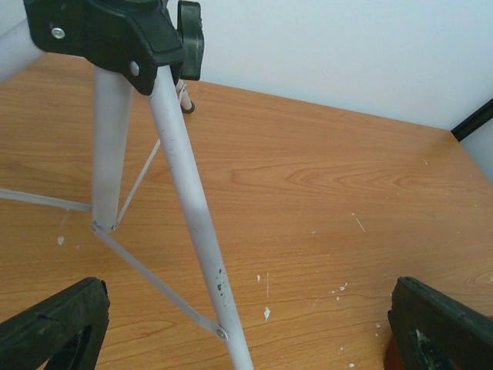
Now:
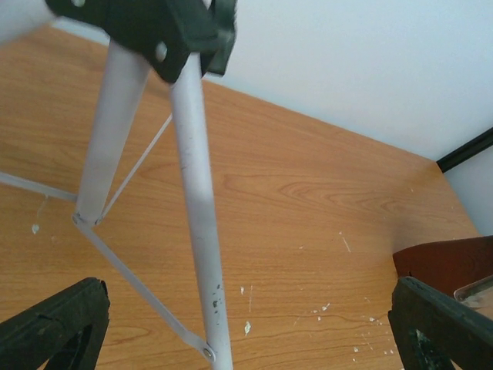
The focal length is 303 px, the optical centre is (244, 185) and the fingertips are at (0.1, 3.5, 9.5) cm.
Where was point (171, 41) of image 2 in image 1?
[140, 58]
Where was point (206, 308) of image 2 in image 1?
[213, 292]
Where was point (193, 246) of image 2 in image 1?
[193, 242]
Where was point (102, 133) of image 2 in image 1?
[101, 146]
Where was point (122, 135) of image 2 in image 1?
[119, 147]
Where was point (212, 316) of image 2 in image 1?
[219, 299]
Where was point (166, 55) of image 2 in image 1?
[139, 71]
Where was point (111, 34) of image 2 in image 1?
[91, 60]
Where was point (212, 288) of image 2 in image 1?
[214, 274]
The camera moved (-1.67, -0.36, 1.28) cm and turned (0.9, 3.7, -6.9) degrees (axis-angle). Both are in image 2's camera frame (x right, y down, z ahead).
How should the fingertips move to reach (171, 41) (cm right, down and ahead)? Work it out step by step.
Same point in image 1: (140, 58)
Lens distortion: small
Corrected for the turn = (140, 58) rotated by (-0.9, -3.7, 6.9) degrees = (135, 48)
Shift in x = 135 - 171 = -36 px
Pixels from centre = 135 - 244 = -109 px
Depth = (focal length * move right - pixels from centre * move ahead) / shift = (303 * (-1.67) - (-109) * 1.28) / (-36) = (-506.01 - (-139.52)) / (-36) = -366.49 / (-36) = 10.2 cm
Right of the camera = (x - centre x) * depth / focal length = (171 - 244) * 10.2 / 303 = -2.5 cm
Down from the camera = (y - centre y) * depth / focal length = (41 - 185) * 10.2 / 303 = -4.8 cm
From the fingertips = (right, down, depth) - fingertips = (-2.5, -4.8, 10.2) - (0.1, 3.5, 9.5) = (-2.6, -8.3, 0.7) cm
Is that point where the fingertips would close? no
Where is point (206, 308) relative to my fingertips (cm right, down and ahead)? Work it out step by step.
Same point in image 1: (213, 292)
Lens distortion: small
Corrected for the turn = (213, 292) rotated by (-0.9, -3.7, 6.9) degrees = (180, 293)
Shift in x = 180 - 206 = -26 px
Pixels from centre = 180 - 244 = -64 px
Depth = (focal length * move right - pixels from centre * move ahead) / shift = (303 * (-1.67) - (-64) * 1.28) / (-26) = (-506.01 - (-81.92)) / (-26) = -424.09 / (-26) = 16.3 cm
Right of the camera = (x - centre x) * depth / focal length = (206 - 244) * 16.3 / 303 = -2.0 cm
Down from the camera = (y - centre y) * depth / focal length = (308 - 185) * 16.3 / 303 = 6.6 cm
From the fingertips = (right, down, depth) - fingertips = (-2.0, 6.6, 16.3) - (0.1, 3.5, 9.5) = (-2.1, 3.1, 6.8) cm
Is that point where the fingertips would close? no
